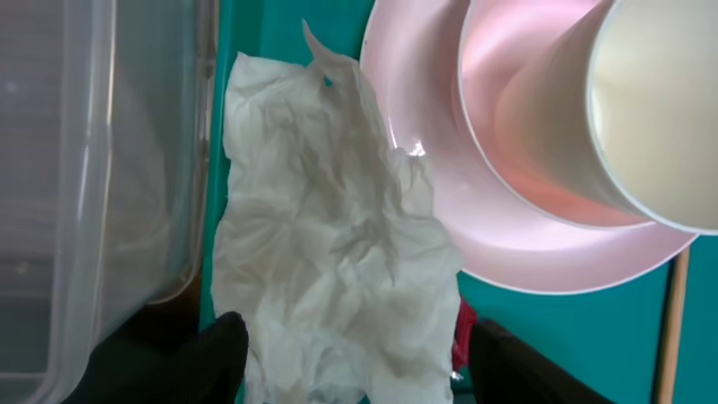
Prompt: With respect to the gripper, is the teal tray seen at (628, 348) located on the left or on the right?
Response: right

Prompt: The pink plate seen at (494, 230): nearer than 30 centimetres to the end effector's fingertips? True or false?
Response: True.

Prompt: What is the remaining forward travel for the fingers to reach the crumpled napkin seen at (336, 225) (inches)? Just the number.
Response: 2

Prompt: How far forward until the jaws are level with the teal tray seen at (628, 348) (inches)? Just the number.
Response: 3

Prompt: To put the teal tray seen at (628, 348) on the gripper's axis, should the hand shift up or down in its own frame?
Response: down

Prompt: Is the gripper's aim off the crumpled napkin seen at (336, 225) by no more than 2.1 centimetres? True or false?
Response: True.

